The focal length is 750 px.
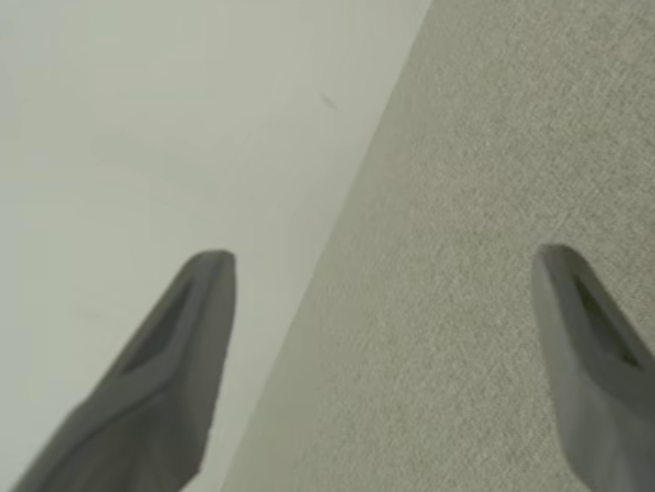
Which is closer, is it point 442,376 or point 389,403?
point 442,376

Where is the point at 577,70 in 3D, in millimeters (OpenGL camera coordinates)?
(80, 57, -230)

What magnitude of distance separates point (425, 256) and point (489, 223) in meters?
0.048

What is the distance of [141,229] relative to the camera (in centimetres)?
67.8

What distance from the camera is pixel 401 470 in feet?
0.887

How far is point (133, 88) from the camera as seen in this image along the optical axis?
0.611 meters

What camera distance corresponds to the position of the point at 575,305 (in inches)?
3.70

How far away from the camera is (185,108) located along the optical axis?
62.3 centimetres

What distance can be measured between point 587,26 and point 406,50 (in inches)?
15.09

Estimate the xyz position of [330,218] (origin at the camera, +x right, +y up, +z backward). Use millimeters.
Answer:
(4, 26, -682)

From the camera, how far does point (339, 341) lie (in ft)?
1.254

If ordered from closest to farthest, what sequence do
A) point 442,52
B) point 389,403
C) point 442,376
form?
point 442,376, point 389,403, point 442,52

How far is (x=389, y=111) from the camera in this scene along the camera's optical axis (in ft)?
1.409

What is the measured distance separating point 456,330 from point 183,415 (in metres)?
0.182

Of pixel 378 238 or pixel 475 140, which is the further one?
pixel 378 238

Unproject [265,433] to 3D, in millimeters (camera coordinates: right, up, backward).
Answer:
(-39, -122, -492)

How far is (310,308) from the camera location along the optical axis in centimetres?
47.2

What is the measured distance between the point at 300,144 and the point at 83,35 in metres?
0.186

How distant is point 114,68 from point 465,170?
0.398 metres

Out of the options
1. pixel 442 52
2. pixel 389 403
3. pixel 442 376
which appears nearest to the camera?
pixel 442 376

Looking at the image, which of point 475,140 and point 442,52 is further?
point 442,52

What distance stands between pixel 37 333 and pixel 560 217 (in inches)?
24.47

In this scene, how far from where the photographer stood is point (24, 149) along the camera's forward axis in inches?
24.91
